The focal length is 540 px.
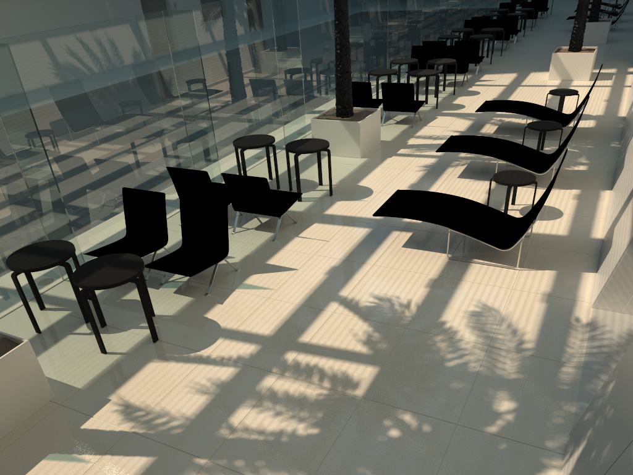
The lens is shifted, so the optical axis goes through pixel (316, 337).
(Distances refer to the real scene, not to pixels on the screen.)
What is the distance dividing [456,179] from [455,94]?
240 inches

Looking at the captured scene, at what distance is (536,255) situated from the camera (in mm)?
6518

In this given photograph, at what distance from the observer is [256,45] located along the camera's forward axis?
9.26 m

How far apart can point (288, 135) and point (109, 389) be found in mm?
7329

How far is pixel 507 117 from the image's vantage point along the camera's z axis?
1160 centimetres

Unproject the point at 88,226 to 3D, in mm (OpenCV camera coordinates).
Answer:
(-2943, -1432, 6943)

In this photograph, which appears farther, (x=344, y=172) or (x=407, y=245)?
(x=344, y=172)

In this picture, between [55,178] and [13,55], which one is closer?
[13,55]

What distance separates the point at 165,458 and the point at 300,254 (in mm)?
3527

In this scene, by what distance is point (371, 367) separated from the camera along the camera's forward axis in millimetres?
4987

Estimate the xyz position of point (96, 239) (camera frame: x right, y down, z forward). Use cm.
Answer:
(-290, -130, 711)

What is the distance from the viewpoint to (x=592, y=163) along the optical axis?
29.4 ft

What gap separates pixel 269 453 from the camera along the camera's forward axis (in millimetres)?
4213

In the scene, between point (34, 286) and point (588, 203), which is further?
point (588, 203)

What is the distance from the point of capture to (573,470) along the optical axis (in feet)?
11.7

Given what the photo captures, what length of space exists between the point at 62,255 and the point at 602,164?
8.33 m

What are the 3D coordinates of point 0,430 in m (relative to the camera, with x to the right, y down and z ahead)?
(-2.64, 0.77, 4.51)

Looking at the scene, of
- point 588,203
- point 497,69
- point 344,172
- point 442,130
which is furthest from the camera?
point 497,69

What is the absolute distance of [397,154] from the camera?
1004 cm

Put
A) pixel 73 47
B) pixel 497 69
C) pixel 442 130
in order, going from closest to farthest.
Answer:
pixel 73 47 < pixel 442 130 < pixel 497 69

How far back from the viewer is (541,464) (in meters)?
3.95

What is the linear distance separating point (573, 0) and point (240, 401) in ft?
116

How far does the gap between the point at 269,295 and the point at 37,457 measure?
2893mm
